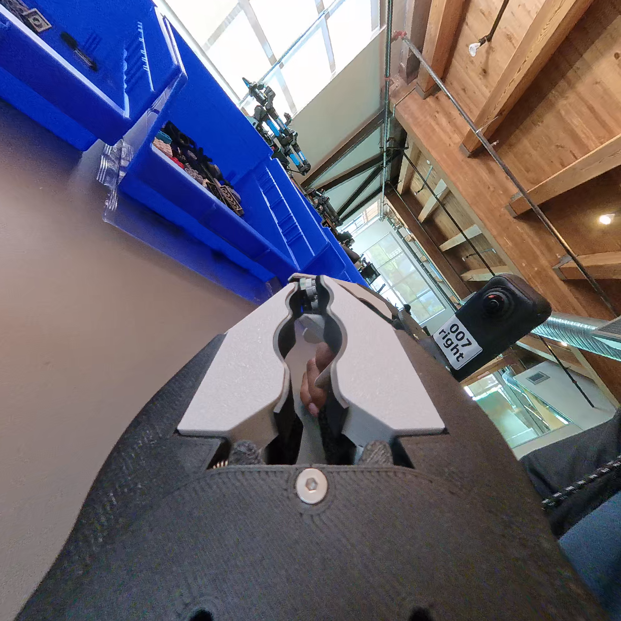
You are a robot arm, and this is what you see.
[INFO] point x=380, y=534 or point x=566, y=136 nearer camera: point x=380, y=534
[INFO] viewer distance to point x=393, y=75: 4285 mm
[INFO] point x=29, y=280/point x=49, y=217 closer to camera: point x=29, y=280
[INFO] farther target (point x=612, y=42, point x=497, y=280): point x=612, y=42
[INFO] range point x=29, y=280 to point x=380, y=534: 172 mm
